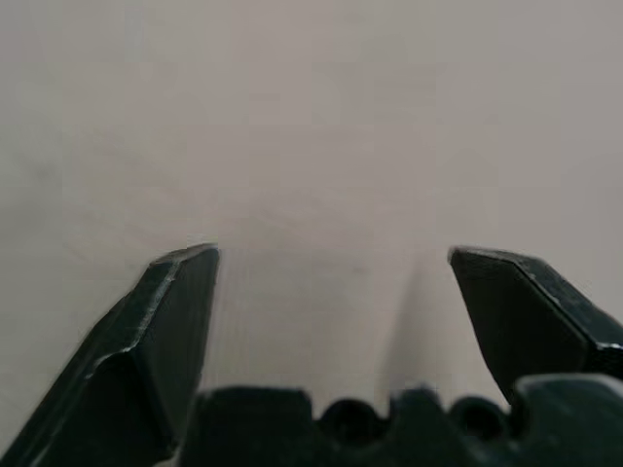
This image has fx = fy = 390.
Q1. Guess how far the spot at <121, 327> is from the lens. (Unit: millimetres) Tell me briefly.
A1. Approximately 60 mm.

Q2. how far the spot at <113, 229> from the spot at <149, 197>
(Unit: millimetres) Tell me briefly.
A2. Best guess: 13 mm.

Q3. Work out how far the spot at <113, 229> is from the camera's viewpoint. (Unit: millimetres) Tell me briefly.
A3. Estimated at 104 mm.

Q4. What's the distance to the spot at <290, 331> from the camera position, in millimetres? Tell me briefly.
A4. 110 mm, roughly.

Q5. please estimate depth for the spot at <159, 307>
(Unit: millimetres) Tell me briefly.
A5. 64 mm, roughly.

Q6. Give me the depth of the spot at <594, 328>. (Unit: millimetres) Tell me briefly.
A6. The spot at <594, 328> sits about 58 mm away.

